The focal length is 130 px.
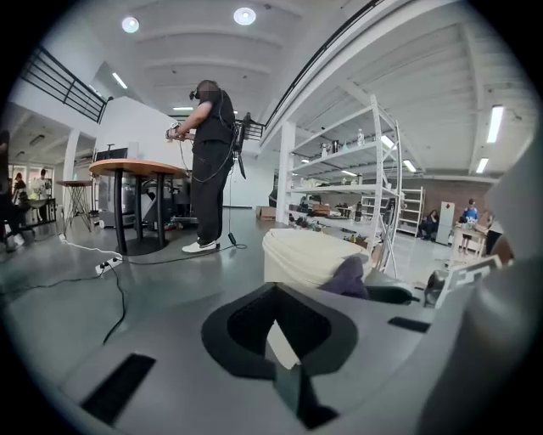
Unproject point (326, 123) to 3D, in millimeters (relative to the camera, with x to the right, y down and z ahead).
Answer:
(1349, -2436, 2685)

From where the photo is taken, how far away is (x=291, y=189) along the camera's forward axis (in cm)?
253.5

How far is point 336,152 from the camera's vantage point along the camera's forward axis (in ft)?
4.777

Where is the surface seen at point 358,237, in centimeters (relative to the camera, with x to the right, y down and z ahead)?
(108.9, 23.6, 145.5)

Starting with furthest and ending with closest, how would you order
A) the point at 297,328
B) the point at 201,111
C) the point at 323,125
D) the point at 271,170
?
1. the point at 271,170
2. the point at 323,125
3. the point at 201,111
4. the point at 297,328

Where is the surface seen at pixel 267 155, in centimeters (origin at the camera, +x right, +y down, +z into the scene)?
(-24.7, -280.8, 534.4)

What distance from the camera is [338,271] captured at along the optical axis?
0.532 feet

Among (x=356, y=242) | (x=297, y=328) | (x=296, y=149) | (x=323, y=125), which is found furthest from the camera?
(x=323, y=125)

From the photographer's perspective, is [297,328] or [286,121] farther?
[286,121]

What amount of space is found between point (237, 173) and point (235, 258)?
5.294 m

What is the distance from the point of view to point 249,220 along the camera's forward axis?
2890mm

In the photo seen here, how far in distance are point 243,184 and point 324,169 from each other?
4.317 m

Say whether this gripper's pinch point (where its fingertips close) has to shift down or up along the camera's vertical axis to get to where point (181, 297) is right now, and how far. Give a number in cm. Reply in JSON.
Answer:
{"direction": "down", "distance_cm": 35.1}

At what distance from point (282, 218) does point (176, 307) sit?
8.191 feet

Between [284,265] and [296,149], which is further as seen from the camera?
[296,149]

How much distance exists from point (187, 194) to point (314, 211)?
6.207 ft

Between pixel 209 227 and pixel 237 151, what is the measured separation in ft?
2.362

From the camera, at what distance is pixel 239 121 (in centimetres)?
438.1

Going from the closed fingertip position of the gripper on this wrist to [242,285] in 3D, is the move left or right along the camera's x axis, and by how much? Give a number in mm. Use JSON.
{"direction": "left", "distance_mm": 194}

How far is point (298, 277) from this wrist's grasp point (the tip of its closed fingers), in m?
0.124

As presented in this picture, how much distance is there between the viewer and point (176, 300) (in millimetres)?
485

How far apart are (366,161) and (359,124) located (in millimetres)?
488

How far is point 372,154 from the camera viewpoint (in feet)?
3.734

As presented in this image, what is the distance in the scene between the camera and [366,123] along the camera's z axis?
1.130 metres

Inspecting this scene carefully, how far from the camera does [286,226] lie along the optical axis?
99.21 inches

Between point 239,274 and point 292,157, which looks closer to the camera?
point 239,274

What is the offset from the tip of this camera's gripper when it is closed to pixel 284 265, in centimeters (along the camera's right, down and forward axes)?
(1.5, 4.2, 14.3)
